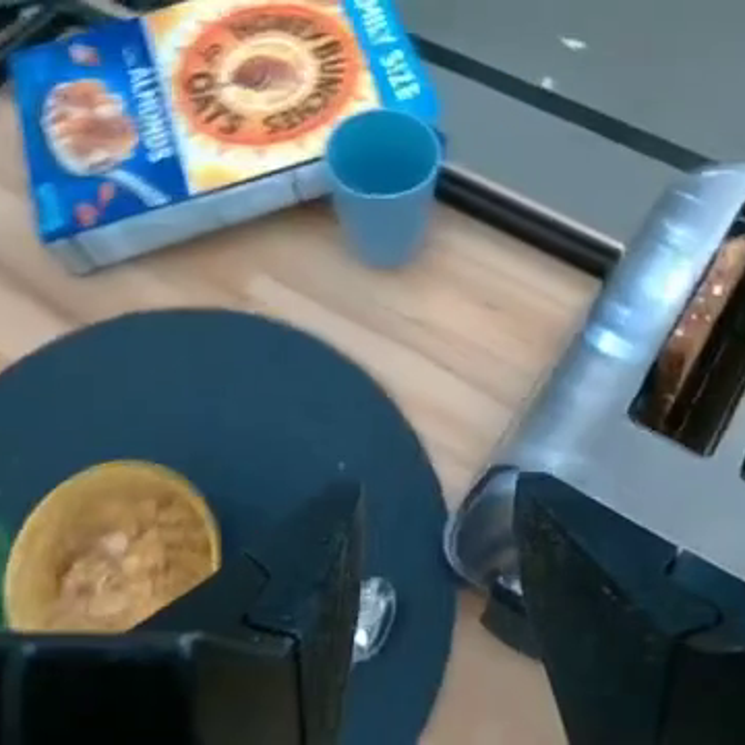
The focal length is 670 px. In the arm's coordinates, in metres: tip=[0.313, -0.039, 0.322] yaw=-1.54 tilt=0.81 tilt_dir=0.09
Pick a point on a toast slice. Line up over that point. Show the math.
Toast slice: pixel (712, 311)
Spot straight below the gripper: (433, 643)
Gap right in the picture: about 0.124 m
Gap up in the picture: about 0.122 m
Picture right, in the arm's axes = (cos(yaw), sin(yaw)) = (cos(-1.54), sin(-1.54)) = (0.031, -1.000)
Picture up, in the arm's axes = (-sin(yaw), cos(yaw)) = (1.000, 0.031)
Move = gap right * picture right + gap up * picture up = 0.124 * (0.031, -1.000) + 0.122 * (1.000, 0.031) = (0.126, -0.120) m
New position = tip + move = (0.313, -0.039) + (0.126, -0.120) = (0.439, -0.159) m
Distance to move = sqrt(0.126^2 + (-0.120)^2) = 0.174 m
Already lined up (within 0.02 m)? 0.174 >= 0.02, so no
